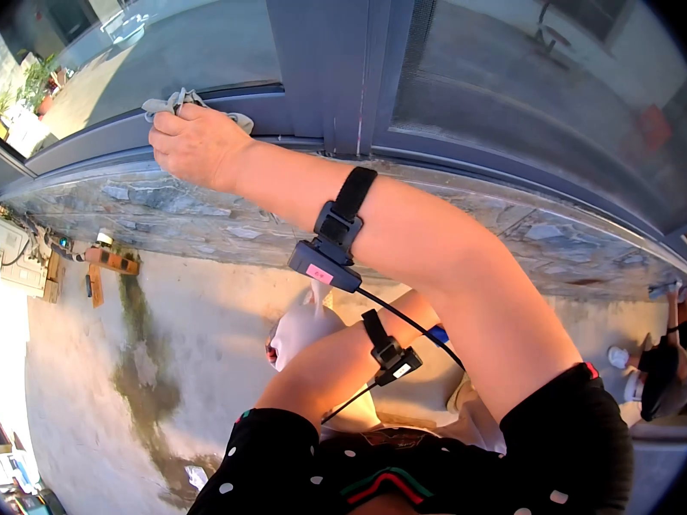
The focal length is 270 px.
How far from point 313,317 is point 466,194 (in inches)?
10.67

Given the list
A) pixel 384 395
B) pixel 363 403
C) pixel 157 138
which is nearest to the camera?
pixel 157 138

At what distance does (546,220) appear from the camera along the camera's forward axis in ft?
1.045

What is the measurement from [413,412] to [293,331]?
2.197 ft

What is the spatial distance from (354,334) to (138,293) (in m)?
1.020

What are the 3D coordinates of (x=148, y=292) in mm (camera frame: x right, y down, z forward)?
(-790, 142, 856)

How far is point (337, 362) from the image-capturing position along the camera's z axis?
0.327 meters

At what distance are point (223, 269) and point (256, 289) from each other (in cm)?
15.0

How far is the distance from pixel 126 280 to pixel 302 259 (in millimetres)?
1111

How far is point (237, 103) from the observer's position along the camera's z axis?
0.234 metres

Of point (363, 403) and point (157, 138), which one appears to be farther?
point (363, 403)

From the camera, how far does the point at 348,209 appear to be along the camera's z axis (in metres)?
0.206

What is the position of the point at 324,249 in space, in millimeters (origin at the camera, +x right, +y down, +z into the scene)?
(-17, -7, 240)

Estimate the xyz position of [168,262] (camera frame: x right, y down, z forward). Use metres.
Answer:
(-0.685, 0.018, 0.878)

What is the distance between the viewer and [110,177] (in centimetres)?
32.4

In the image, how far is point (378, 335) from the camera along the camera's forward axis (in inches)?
12.56

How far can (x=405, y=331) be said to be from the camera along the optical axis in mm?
338

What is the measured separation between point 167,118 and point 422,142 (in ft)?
0.908

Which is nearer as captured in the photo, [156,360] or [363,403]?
[363,403]

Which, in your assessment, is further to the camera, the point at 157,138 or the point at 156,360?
the point at 156,360

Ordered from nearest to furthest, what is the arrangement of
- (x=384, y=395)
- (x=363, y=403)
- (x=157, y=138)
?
1. (x=157, y=138)
2. (x=363, y=403)
3. (x=384, y=395)

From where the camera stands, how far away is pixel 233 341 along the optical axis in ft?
2.697

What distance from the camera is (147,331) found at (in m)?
0.818
